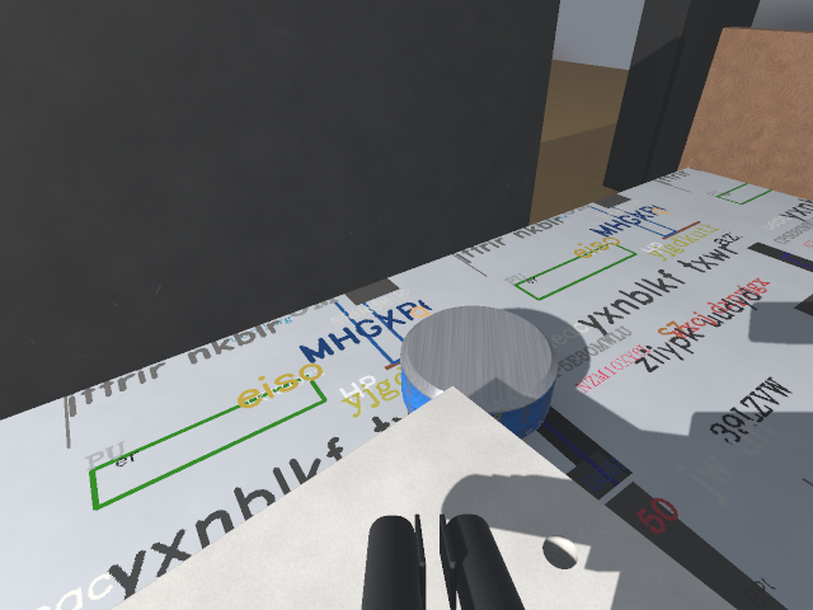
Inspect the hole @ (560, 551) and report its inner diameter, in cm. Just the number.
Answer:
1.0
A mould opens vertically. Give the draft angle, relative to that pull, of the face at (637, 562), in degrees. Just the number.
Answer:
90
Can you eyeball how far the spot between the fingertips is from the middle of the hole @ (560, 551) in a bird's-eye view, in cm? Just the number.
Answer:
4.0
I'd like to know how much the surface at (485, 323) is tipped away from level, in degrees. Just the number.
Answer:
0
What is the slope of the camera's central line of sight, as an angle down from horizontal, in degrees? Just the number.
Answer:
36
